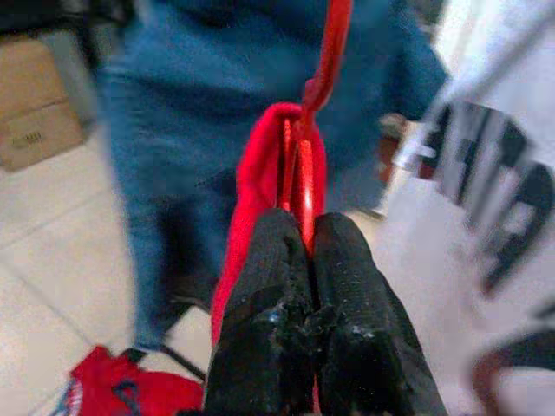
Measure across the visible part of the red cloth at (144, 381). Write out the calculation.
Actual size ≈ 27.9 cm
Edges: (75, 381), (193, 381)
Apparent size = 193 - 75 = 118 px
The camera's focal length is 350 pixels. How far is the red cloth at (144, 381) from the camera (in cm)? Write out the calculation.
Distance from the camera = focal length · actual size / apparent size = 350 · 27.9 / 118 = 82.8 cm
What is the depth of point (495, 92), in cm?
30.3
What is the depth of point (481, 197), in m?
0.312
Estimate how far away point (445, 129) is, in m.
0.367
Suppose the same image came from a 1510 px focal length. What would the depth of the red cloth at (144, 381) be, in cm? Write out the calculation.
Distance from the camera = focal length · actual size / apparent size = 1510 · 27.9 / 118 = 357.0 cm
